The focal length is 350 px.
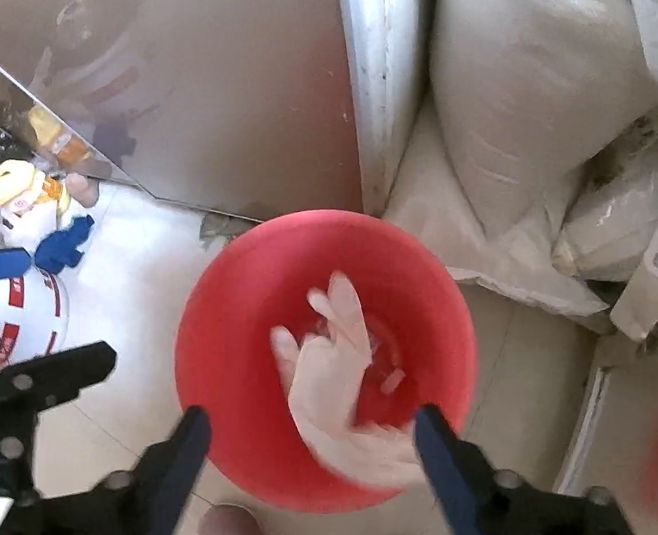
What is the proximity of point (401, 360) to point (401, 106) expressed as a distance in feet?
0.950

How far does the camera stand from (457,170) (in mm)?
325

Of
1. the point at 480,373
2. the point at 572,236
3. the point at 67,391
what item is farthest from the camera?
the point at 480,373

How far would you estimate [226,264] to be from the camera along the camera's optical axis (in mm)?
260

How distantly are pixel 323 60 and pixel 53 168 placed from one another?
78.1 centimetres

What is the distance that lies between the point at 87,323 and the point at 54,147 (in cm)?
41.3

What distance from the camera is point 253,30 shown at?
0.157 meters

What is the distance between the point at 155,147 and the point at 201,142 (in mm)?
80

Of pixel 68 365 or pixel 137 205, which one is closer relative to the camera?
pixel 68 365

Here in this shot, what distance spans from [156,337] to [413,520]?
0.503m

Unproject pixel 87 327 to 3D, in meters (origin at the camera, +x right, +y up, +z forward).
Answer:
(-0.472, -0.101, 0.546)

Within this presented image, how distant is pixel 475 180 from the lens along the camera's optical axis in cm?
31.1

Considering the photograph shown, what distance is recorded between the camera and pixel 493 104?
22.6 cm

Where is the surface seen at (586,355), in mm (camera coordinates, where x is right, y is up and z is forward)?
(406, -119, 416)

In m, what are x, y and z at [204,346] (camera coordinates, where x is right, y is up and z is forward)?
(-0.104, -0.064, 0.269)

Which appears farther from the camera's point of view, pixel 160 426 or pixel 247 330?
pixel 160 426

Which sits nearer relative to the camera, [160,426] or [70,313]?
[160,426]

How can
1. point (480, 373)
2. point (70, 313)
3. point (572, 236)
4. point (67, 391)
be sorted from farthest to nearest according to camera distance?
point (70, 313), point (480, 373), point (572, 236), point (67, 391)

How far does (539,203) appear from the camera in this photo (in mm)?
327

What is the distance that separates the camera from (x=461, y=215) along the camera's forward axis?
1.123ft

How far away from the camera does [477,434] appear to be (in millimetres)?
411

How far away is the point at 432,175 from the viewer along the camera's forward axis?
0.349 meters

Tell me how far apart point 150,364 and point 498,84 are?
0.599 metres
